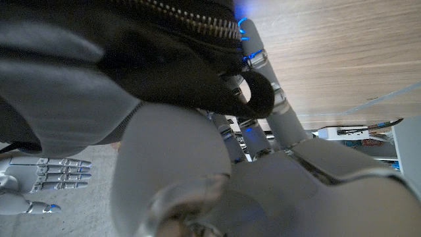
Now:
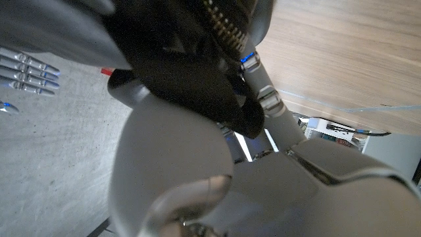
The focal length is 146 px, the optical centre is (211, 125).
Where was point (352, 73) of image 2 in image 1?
[322, 86]
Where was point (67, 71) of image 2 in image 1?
[90, 161]
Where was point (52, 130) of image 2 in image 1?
[78, 221]
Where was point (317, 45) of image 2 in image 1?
[282, 78]
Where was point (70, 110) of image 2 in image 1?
[94, 196]
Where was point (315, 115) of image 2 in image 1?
[322, 126]
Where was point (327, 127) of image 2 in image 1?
[339, 133]
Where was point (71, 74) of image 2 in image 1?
[93, 162]
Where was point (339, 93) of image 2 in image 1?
[325, 102]
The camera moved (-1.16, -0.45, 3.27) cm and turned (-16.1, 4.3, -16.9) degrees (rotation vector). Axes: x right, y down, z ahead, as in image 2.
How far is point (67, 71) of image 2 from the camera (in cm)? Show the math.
Match in image 1: (90, 161)
Lens distortion: small
Corrected for the turn = (90, 161) rotated by (16.1, -4.3, 16.9) degrees = (70, 80)
Disparity in y = 80 - 71 = 9 px, too small to triangulate
Estimated depth: about 87.6 cm
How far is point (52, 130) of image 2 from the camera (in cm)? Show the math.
Match in image 1: (78, 221)
Lens distortion: small, but non-square pixels can throw off triangulation
Estimated depth: about 88.4 cm
